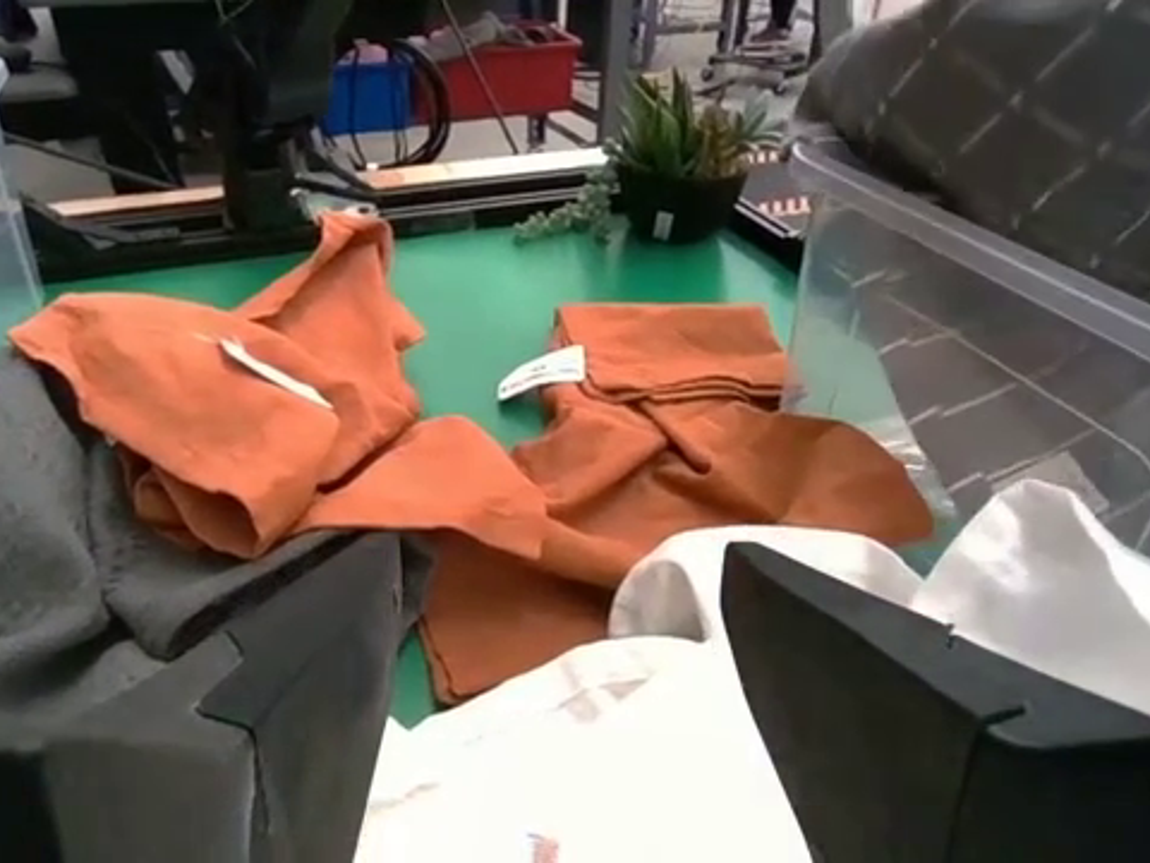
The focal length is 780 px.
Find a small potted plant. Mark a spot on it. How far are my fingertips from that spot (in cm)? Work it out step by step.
Where the fingertips would meet: at (569, 564), depth ≈ 10.9 cm
Small potted plant: at (681, 152), depth ≈ 56.0 cm
Forward = object depth − fingertip depth = 56.0 − 10.9 = 45.1 cm
Right of the fingertips ≈ 12.5 cm
Down from the fingertips ≈ -22.1 cm
Distance = √(forward² + right² + down²) = √(45.1² + 12.5² + (-22.1)²) = 51.8 cm
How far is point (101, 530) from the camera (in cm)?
27.9
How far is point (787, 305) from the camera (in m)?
0.53
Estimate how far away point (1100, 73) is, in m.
0.24
